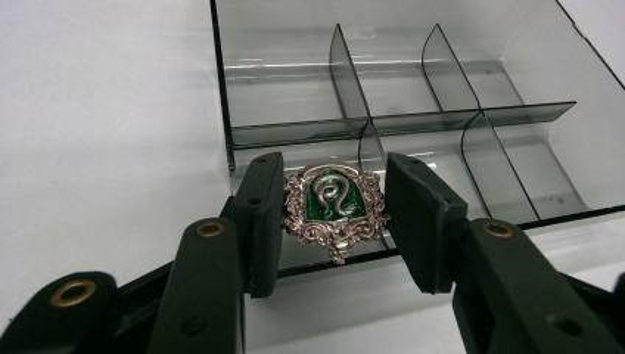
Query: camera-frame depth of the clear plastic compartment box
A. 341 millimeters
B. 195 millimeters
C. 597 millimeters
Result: B
